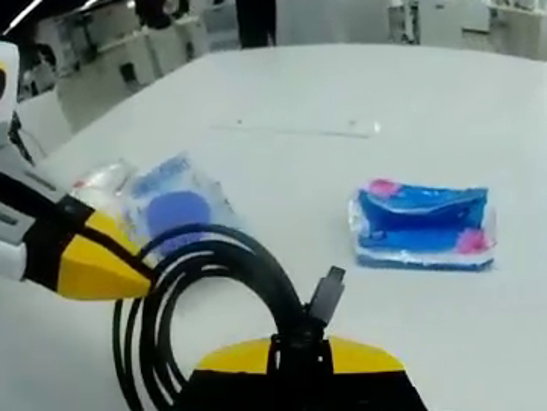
Depth-wise, which is further back, the spot at [435, 317] or the spot at [468, 64]?
[a] the spot at [435, 317]
[b] the spot at [468, 64]

b

Tell me the distance from the camera to the spot at [78, 23].
[a] 388.5 centimetres
[b] 274.2 centimetres
[c] 193.5 centimetres

a

How far from the spot at [435, 317] is the spot at [78, 23]?
[a] 933.8 centimetres
[b] 581.5 centimetres

b

Tell me: the spot at [99, 111] or the spot at [50, 175], which is nearer the camera?
[a] the spot at [99, 111]
[b] the spot at [50, 175]

b

distance from camera to the spot at [379, 53]?
[a] 77.1 centimetres
[b] 40.2 centimetres

a

If you stretched a string from the spot at [67, 85] straight to the spot at [99, 111], how long would it be?
[a] 607.9 centimetres
[b] 137.3 centimetres
[c] 1279.2 centimetres
[d] 288.9 centimetres

b

I'd like the distance from the camera to the spot at [67, 85].
[a] 249.0 centimetres
[b] 409.9 centimetres

b

Straight-line distance, the spot at [50, 175] to the spot at [379, 53]?
[a] 87.3 centimetres
[b] 46.8 centimetres

a

